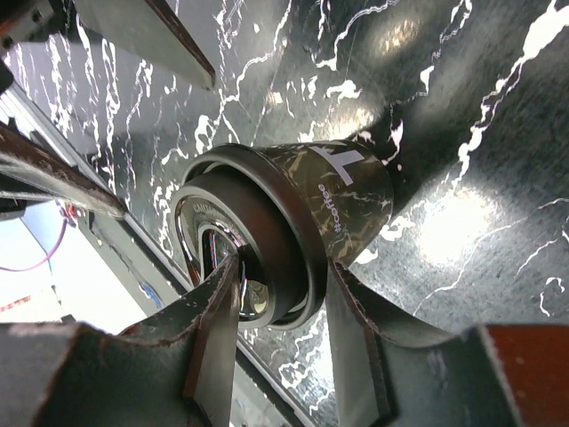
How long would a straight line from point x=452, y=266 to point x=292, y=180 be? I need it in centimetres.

about 12.5 centimetres

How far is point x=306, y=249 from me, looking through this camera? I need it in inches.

about 5.0 inches

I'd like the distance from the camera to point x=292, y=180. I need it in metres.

about 0.139 metres

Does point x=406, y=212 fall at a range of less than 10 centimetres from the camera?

no

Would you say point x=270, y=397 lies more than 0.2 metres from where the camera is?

yes

